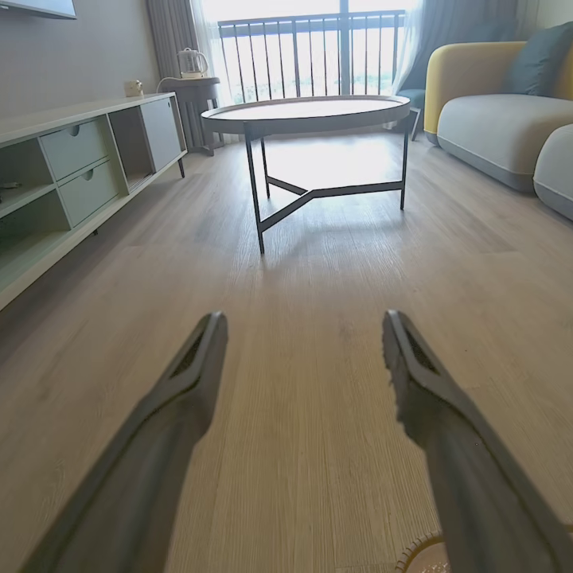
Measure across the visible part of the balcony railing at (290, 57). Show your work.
Real size ≈ 150.5 cm
Endpoints: (224, 61), (398, 51)
Size in pixels = sqrt((398 - 224)^2 + (61 - 51)^2) = 174 px
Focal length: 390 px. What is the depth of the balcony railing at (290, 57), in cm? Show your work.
Depth = focal length * real size / size in pixels = 390 * 150.5 / 174 = 337.3 cm
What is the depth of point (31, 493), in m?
0.68
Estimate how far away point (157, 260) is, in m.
1.48
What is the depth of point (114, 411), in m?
0.84
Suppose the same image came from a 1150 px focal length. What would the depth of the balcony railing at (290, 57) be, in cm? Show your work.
Depth = focal length * real size / size in pixels = 1150 * 150.5 / 174 = 994.7 cm
